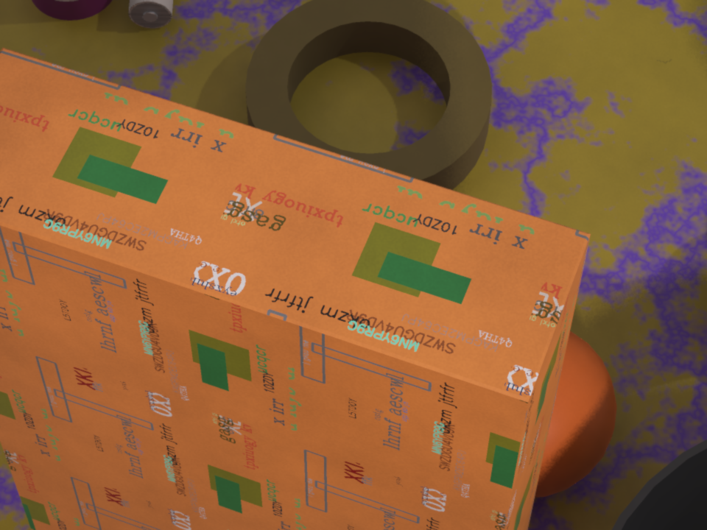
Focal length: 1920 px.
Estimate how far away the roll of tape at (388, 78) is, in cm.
91.6
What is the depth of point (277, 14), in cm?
94.4
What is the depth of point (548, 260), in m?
0.55
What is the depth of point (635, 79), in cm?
92.5
